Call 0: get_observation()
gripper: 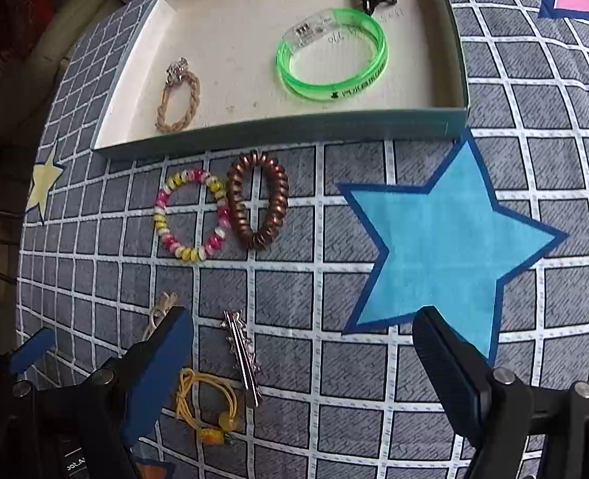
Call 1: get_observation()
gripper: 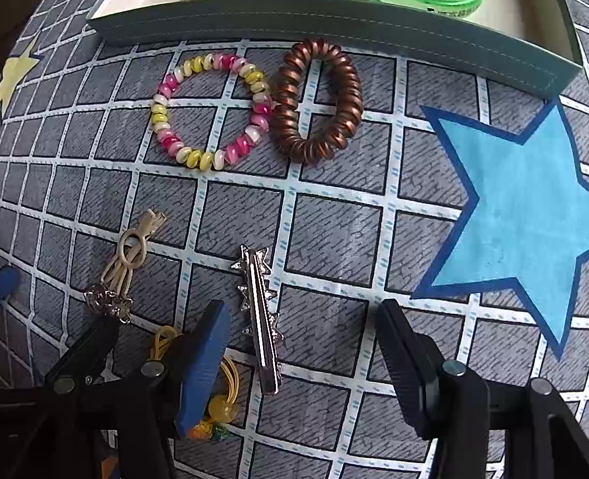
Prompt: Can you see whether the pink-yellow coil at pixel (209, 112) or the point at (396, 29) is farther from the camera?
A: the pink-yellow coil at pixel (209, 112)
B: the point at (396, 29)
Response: A

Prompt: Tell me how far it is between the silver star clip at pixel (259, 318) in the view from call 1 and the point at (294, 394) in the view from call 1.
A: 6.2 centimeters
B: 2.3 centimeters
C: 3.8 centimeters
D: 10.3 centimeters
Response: C

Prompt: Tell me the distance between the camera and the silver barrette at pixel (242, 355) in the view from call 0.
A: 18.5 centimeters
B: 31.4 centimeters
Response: A

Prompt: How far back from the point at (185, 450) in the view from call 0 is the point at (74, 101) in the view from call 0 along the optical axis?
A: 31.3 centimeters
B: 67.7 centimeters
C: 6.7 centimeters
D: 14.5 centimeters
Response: D

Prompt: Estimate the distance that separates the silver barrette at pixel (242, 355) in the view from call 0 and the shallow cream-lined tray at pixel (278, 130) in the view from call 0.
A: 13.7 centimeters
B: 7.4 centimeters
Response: A

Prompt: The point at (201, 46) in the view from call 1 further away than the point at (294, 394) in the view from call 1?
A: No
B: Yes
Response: B

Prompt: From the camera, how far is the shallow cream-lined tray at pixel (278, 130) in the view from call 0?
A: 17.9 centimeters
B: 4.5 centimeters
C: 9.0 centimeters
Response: A

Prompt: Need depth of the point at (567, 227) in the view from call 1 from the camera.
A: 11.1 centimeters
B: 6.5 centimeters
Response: A

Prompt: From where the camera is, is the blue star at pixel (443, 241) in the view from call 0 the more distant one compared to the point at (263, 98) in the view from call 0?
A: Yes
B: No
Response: B

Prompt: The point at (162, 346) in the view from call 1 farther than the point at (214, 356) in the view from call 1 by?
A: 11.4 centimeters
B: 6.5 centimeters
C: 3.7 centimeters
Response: C

